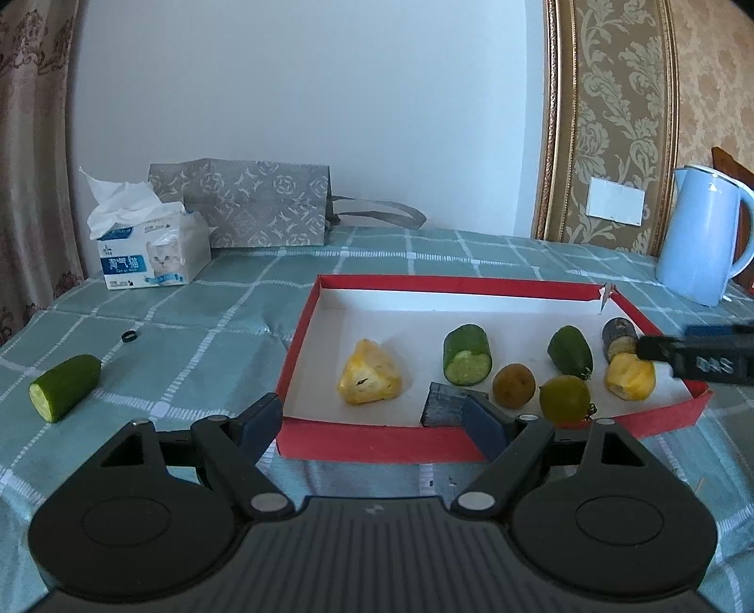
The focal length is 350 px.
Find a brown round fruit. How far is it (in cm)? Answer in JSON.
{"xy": [514, 385], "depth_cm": 20.8}
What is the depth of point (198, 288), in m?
0.37
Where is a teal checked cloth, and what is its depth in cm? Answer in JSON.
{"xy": [236, 302], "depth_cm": 34.5}
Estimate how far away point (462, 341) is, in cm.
23.4
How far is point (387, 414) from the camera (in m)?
0.21
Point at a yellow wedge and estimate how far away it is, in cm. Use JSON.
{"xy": [370, 380], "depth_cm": 20.8}
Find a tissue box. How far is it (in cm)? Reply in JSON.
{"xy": [151, 254], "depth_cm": 35.1}
